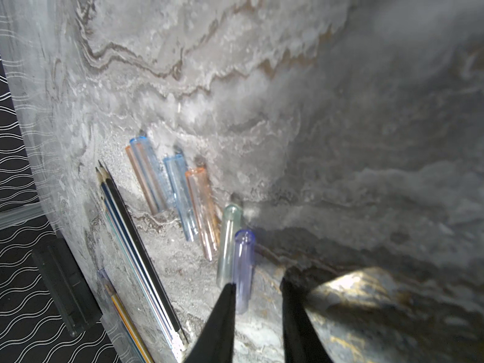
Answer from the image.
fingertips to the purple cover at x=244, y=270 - 1.7 centimeters
